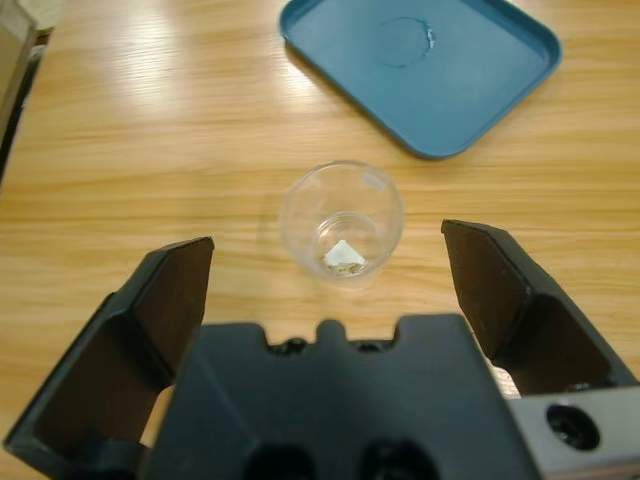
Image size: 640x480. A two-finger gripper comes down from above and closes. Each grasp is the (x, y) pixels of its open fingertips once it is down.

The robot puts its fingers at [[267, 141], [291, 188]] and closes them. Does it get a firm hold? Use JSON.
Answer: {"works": false, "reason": "misses"}

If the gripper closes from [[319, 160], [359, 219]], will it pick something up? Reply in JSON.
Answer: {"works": true}

